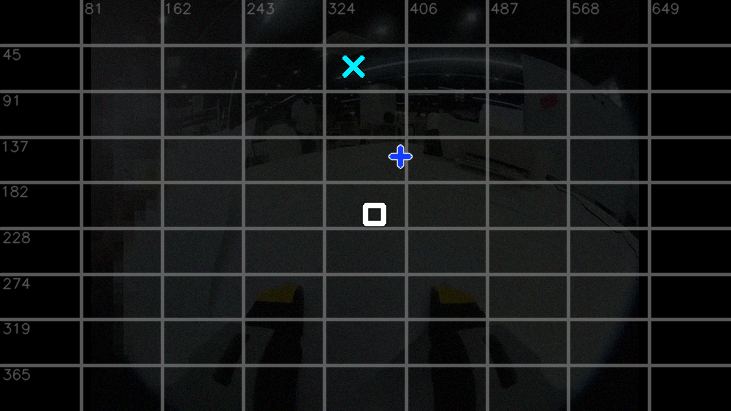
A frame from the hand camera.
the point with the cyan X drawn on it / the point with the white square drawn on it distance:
181.5 inches
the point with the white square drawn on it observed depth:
9.1 inches
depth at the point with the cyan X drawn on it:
131.1 inches
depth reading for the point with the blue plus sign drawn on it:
23.6 inches
